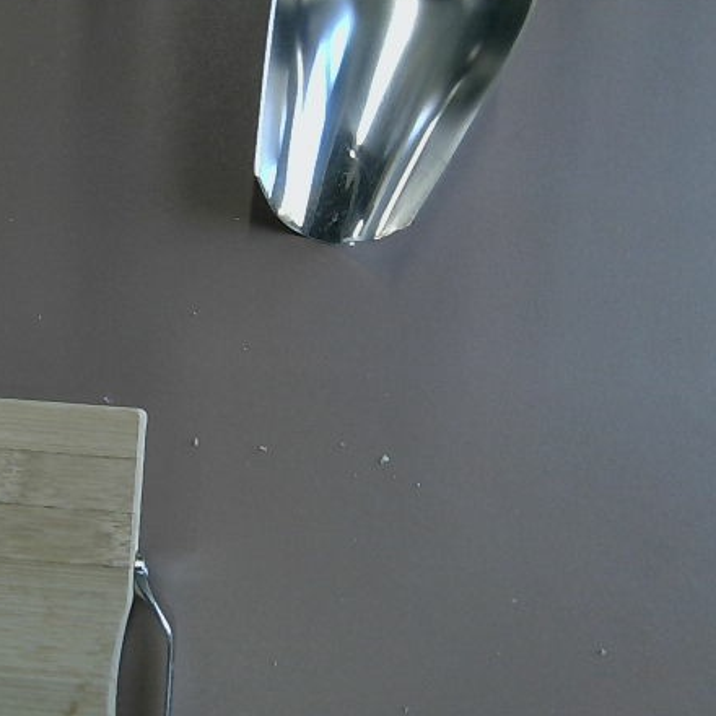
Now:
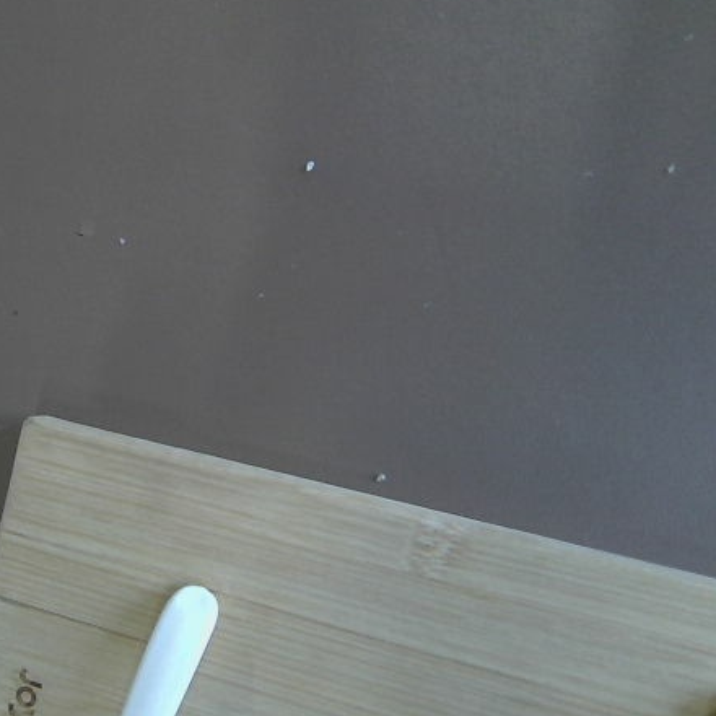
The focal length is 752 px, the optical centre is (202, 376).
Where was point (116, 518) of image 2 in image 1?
out of view
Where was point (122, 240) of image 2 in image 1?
out of view
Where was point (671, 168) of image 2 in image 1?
out of view
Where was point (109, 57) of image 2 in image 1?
out of view
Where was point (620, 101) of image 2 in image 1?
out of view
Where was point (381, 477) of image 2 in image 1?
out of view
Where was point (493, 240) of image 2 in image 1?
out of view
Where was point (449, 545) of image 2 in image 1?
out of view
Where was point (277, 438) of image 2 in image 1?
out of view
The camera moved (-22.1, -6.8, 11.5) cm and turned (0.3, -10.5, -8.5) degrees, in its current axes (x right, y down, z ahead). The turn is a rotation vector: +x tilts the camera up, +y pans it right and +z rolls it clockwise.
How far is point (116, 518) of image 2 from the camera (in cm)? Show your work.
Same point in image 1: out of view, so can't triangulate
Depth by eye ≈ 25.5 cm
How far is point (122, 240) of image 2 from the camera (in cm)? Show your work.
Same point in image 1: out of view, so can't triangulate
Depth by eye ≈ 27.8 cm
